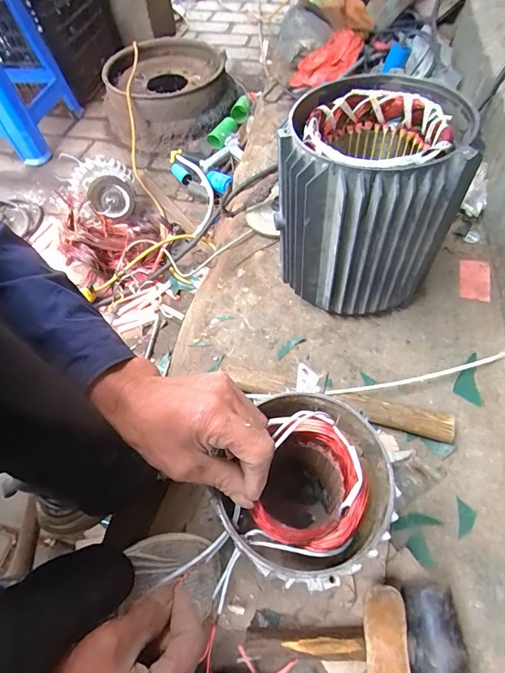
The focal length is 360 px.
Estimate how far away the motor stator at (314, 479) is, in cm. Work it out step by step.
Edges: (308, 393), (309, 590)
Physical size ≈ 21.0 cm
Size in pixels = √((309 − 308)² + (590 − 393)²) = 197 px
Distance from the camera = focal length × physical size ÷ size in pixels = 360 × 21.0 ÷ 197 = 38.4 cm
